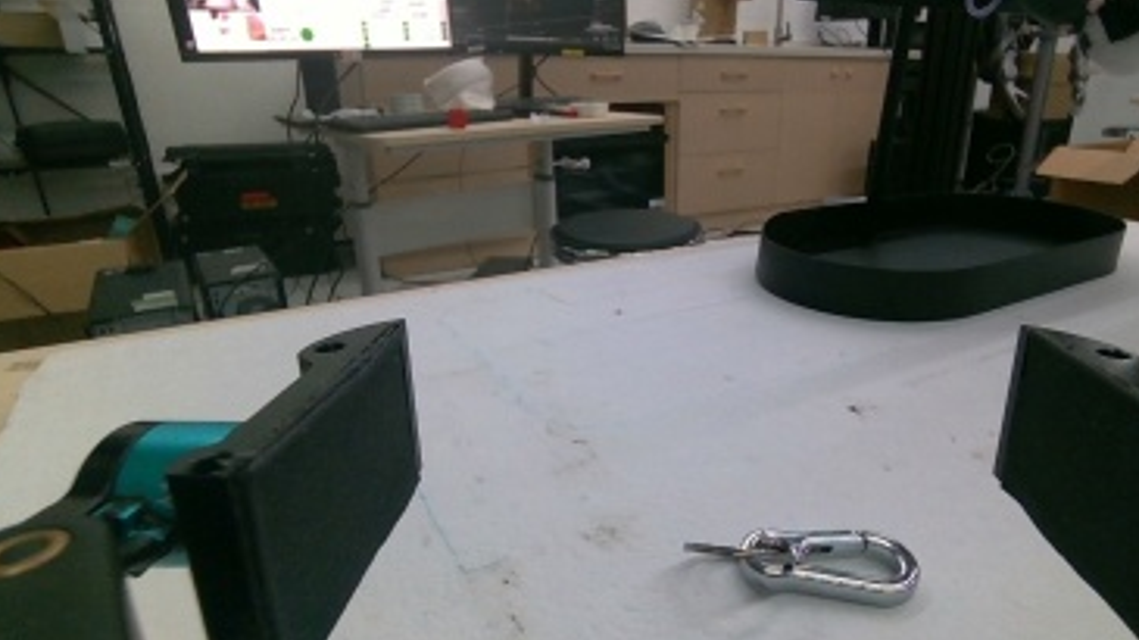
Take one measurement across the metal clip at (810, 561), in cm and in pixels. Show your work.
True size ~ 6.5 cm
Opposite edges: (684, 545), (920, 575)
Size in the image = sqrt((920 - 684)**2 + (575 - 545)**2) = 238 px
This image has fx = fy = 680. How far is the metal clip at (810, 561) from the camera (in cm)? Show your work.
Distance = focal length * true size / size in the image = 680 * 6.5 / 238 = 18.6 cm
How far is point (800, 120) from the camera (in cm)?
309.8
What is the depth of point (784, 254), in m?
0.40
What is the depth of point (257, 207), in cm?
236.4
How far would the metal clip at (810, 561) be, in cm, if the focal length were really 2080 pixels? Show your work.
Distance = focal length * true size / size in the image = 2080 * 6.5 / 238 = 56.8 cm
